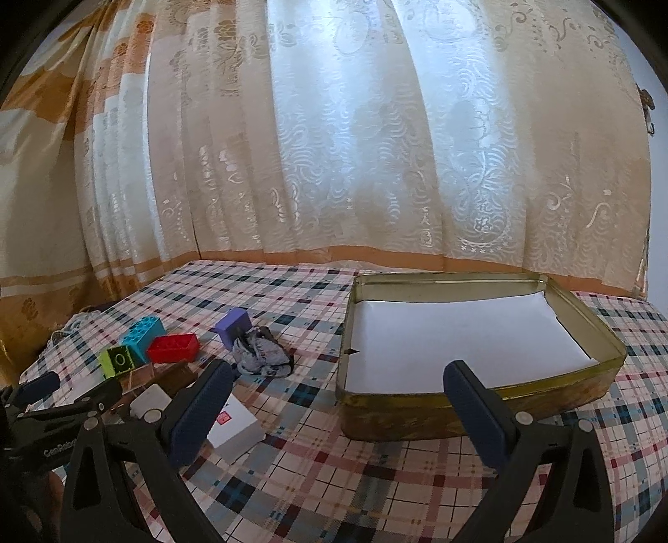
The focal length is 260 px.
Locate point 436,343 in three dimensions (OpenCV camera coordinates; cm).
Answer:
(10.5, 5.8, 25.4)

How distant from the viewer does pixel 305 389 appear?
0.22 metres

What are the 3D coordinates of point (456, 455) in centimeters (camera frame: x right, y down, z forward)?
(8.6, 12.0, 14.1)

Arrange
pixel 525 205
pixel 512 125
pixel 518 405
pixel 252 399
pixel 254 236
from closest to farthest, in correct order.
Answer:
pixel 518 405 < pixel 252 399 < pixel 512 125 < pixel 525 205 < pixel 254 236

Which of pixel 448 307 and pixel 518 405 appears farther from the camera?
pixel 448 307

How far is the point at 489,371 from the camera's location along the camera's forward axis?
0.674 feet

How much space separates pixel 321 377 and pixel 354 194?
33.0cm

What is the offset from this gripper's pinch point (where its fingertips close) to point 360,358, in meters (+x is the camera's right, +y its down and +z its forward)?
(0.022, 0.031, 0.114)

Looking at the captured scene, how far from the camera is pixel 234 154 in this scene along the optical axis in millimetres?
458

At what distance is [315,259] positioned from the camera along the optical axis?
50.2 centimetres

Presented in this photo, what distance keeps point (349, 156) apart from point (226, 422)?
0.44m

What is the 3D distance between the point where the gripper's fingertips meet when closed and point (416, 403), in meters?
0.06

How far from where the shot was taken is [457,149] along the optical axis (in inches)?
12.64

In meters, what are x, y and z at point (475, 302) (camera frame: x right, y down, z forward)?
(0.188, 0.019, 0.313)

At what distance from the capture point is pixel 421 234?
40.6cm

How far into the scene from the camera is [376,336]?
0.27m

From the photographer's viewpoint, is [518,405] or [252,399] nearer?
[518,405]

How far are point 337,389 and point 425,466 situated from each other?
3.39 inches

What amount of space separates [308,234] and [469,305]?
1.028 ft

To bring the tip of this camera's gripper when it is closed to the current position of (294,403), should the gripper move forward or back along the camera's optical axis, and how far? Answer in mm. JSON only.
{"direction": "forward", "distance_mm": 77}

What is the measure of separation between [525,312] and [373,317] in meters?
0.21

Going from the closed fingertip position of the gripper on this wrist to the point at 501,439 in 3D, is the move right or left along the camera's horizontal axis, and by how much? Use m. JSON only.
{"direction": "right", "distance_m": 0.048}

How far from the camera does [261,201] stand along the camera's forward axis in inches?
18.82

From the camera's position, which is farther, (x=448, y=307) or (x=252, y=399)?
(x=448, y=307)

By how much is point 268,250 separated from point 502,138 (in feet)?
1.60

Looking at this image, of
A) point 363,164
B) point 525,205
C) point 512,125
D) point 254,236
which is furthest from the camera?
point 254,236

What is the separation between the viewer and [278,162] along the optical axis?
0.42 m
